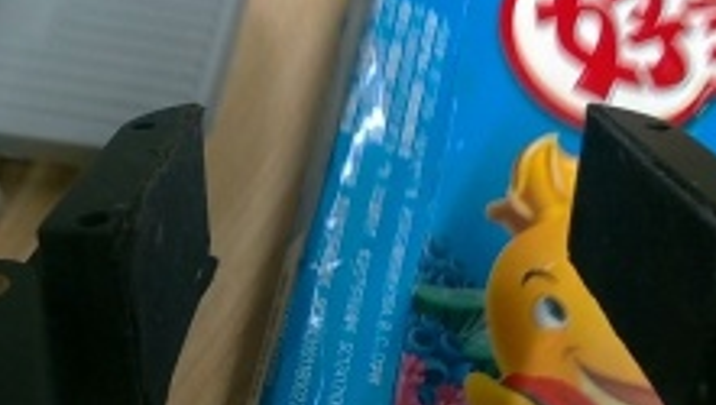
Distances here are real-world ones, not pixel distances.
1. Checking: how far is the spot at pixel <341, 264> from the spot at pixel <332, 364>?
1.6 centimeters
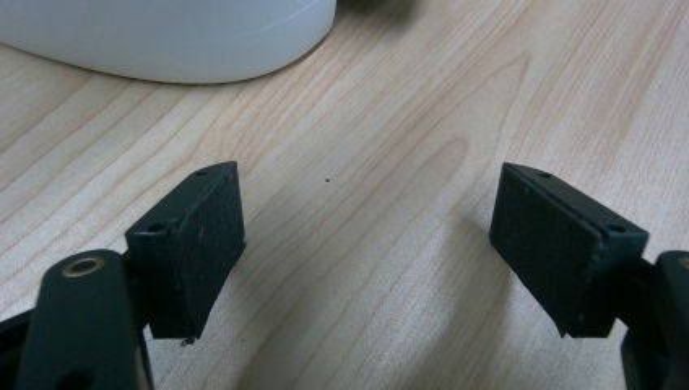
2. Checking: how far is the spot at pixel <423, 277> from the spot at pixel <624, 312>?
4.6 centimeters
